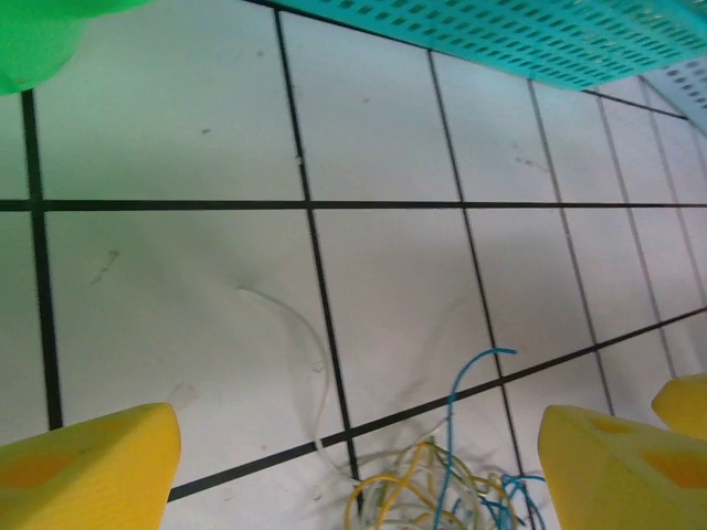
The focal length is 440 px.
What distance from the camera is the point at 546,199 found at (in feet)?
0.97

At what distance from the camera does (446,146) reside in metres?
0.25

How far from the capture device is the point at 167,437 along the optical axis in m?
0.09

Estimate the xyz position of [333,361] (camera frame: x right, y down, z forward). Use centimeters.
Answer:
(-0.8, 4.0, 18.5)

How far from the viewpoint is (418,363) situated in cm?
21.0

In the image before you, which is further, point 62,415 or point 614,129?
point 614,129

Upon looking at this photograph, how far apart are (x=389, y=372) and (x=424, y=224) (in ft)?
0.26

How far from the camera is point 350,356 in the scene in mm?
191

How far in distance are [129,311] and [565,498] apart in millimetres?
137

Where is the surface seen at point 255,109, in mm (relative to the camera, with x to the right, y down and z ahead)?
(-42, -69, 190)

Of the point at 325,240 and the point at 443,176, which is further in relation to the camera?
the point at 443,176

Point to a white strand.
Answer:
(310, 327)

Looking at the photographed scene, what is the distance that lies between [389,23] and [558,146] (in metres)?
0.17

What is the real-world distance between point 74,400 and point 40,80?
10.3cm

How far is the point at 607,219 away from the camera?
1.106ft

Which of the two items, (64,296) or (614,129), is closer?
(64,296)

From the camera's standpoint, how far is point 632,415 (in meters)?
0.30

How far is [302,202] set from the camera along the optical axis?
193 millimetres
